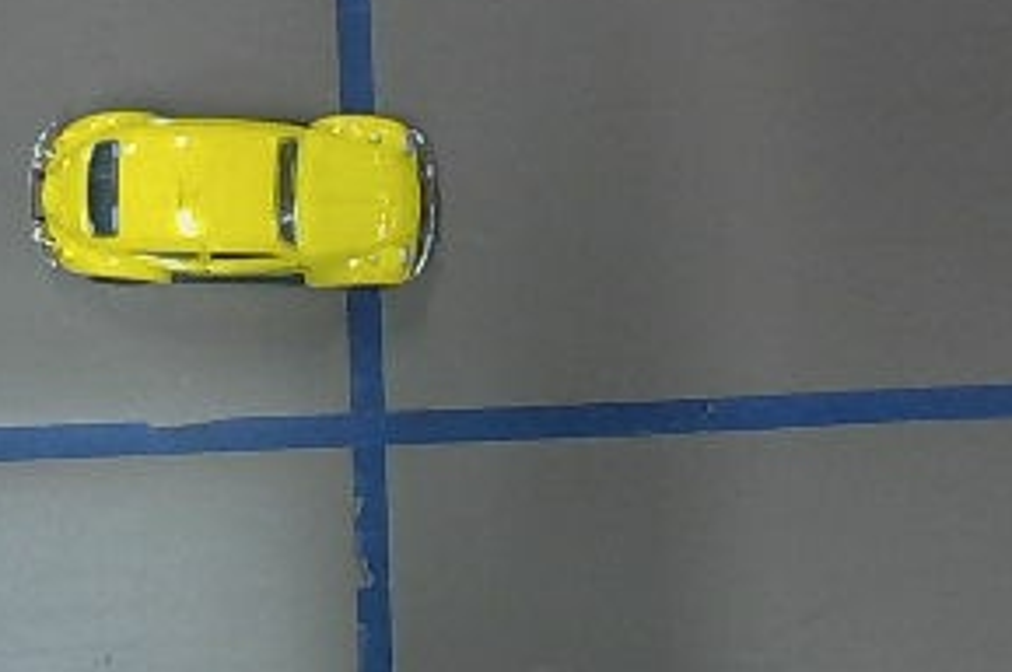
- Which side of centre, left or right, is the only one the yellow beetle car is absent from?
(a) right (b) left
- (a) right
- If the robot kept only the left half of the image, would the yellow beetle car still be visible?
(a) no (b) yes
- (b) yes
